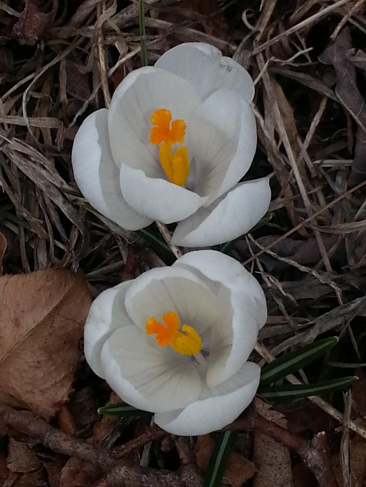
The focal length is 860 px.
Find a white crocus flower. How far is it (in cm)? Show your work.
Position in the image: (175, 149)
Edges: (173, 241), (197, 43)
Span in pixels = sqrt((197 - 173)^2 + (241 - 43)^2) = 199 px
Physical span ≈ 5.2 cm
Distance = focal length * physical span / span in pixels = 860 * 5.2 / 199 = 22.5 cm
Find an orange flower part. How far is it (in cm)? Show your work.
Position in the image: (175, 334)
Edges: (147, 320), (201, 348)
Span in pixels = sqrt((201 - 147)^2 + (348 - 320)^2) = 61 px
Physical span ≈ 1.5 cm
Distance = focal length * physical span / span in pixels = 860 * 1.5 / 61 = 21.1 cm
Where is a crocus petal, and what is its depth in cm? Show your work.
Position in the image: (240, 306)
Edges: (219, 252), (238, 368)
Span in pixels = sqrt((238 - 219)^2 + (368 - 252)^2) = 118 px
Physical span ≈ 2.8 cm
Distance = focal length * physical span / span in pixels = 860 * 2.8 / 118 = 20.4 cm
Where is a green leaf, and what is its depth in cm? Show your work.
Position in the image: (305, 389)
Edges: (260, 395), (356, 379)
Span in pixels = sqrt((356 - 260)^2 + (395 - 379)^2) = 97 px
Physical span ≈ 2.5 cm
Distance = focal length * physical span / span in pixels = 860 * 2.5 / 97 = 22.2 cm
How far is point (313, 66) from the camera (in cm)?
25.5
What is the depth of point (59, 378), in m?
0.24
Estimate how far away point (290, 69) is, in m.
0.26
